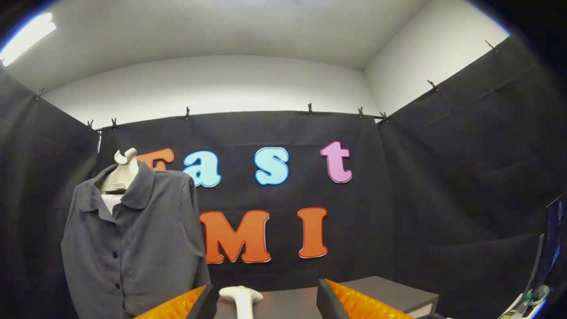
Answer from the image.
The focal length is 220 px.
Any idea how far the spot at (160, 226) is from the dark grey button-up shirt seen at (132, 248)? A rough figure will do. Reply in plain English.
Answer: Best guess: 4 inches.
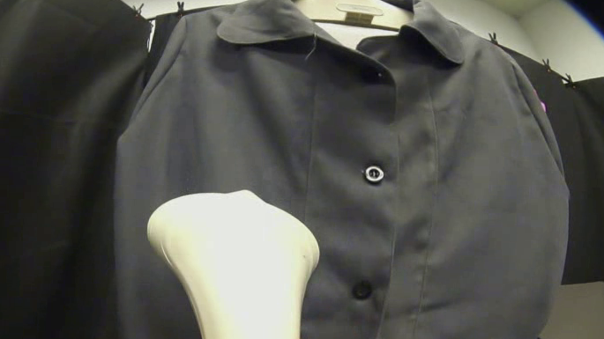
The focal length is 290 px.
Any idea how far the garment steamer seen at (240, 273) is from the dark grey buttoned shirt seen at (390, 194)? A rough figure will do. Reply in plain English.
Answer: Best guess: 5 inches.
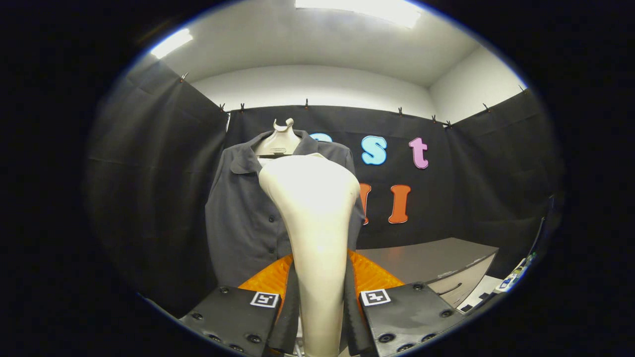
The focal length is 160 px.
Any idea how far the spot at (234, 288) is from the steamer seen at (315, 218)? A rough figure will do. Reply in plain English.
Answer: Best guess: 3 inches.
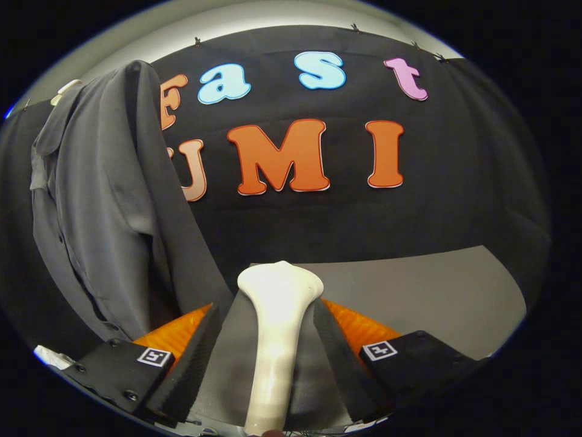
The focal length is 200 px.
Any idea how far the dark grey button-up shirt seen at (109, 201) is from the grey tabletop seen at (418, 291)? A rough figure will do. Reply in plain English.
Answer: Best guess: 17 inches.
